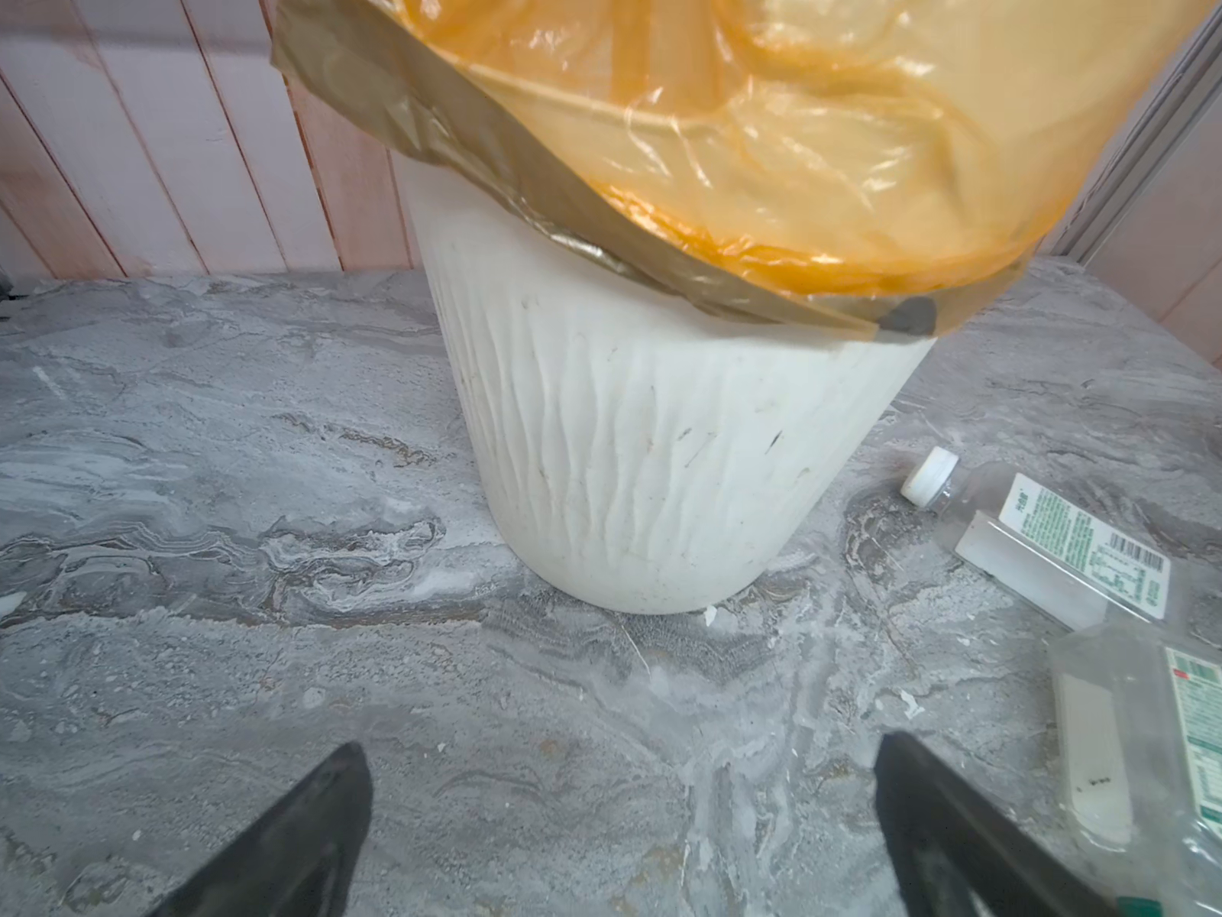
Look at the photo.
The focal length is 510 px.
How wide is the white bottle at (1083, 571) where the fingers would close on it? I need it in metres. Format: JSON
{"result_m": 0.066}
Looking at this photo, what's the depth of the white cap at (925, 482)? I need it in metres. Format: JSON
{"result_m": 0.350}
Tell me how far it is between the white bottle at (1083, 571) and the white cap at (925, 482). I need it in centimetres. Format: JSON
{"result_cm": 9.5}
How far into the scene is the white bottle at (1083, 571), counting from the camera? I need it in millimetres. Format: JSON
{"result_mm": 307}
